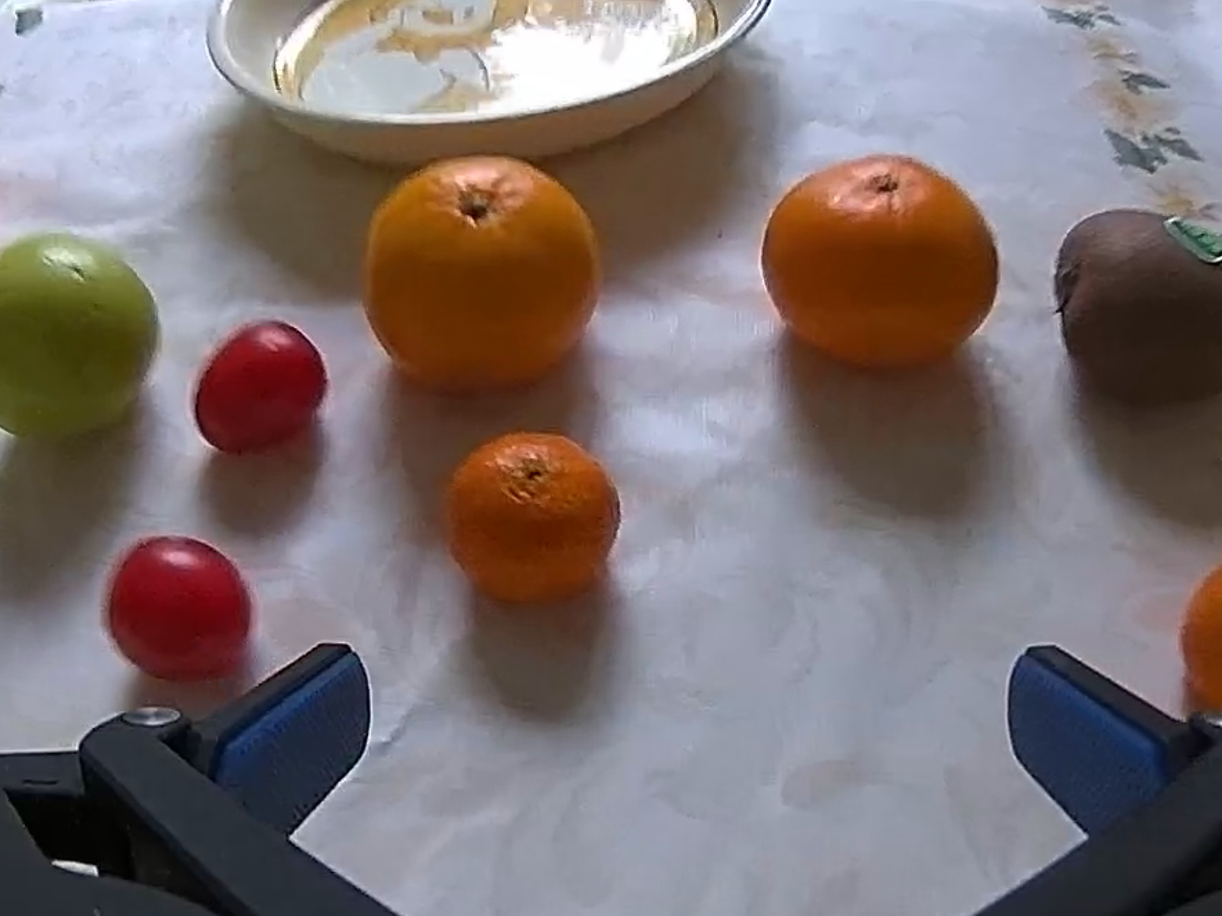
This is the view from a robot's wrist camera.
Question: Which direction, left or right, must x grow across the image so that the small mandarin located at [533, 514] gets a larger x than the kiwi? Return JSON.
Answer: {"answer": "left"}

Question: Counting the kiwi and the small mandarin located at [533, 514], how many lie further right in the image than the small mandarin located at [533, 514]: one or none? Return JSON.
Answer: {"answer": "one"}

